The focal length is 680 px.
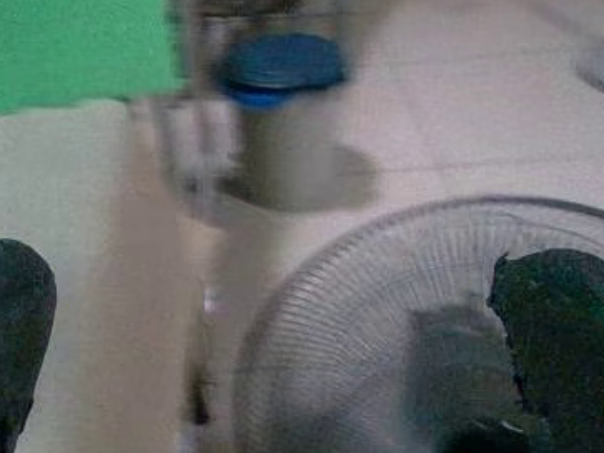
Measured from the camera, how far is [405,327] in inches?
25.81

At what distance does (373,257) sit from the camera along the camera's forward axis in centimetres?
61.2

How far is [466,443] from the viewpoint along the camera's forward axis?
58.9 cm

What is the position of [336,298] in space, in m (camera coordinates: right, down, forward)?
(0.030, 0.068, 0.639)

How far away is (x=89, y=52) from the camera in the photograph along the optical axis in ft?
1.23

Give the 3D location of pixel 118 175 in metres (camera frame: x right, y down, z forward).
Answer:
(-0.095, -0.026, 0.341)

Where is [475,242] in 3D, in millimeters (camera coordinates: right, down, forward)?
(147, 14, 604)

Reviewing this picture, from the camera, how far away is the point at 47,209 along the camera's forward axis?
322mm

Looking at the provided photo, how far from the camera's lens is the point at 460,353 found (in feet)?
2.07

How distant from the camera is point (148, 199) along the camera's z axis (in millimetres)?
366

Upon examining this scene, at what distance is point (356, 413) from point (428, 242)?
0.18 metres

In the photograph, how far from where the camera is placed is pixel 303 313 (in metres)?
0.64

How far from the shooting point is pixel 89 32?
1.199 feet

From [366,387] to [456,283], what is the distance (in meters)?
0.13

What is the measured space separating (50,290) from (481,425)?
21.40 inches

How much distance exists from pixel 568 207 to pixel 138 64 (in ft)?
1.20

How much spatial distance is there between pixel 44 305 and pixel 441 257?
54.7cm
